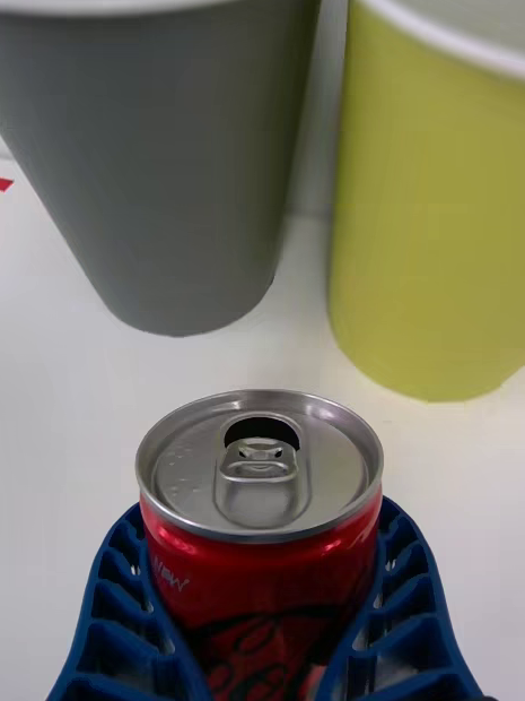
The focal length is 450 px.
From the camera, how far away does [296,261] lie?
39.2cm

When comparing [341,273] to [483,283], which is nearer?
[483,283]

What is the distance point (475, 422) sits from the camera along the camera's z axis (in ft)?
1.008

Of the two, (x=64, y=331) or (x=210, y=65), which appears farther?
(x=64, y=331)

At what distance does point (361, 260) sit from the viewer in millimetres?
253

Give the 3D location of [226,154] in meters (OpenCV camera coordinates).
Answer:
(-0.018, -0.095, 0.216)

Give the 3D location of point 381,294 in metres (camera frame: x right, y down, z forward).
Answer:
(0.067, -0.032, 0.253)

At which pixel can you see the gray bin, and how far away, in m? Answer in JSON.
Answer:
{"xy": [164, 157], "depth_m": 0.205}

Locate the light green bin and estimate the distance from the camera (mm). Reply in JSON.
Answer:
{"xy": [436, 214], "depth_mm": 183}

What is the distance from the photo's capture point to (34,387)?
0.318m

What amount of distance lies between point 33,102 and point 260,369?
21.0 cm

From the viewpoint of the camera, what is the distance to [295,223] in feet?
1.380

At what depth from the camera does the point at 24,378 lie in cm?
32.3

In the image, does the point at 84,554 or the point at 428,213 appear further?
the point at 84,554

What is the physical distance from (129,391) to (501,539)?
0.849 feet

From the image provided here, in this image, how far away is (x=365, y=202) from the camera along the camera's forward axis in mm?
221

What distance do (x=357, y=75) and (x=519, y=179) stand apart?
82 mm

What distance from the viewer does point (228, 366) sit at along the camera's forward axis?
0.330 m

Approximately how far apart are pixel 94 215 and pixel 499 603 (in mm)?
309

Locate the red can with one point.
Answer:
(262, 518)
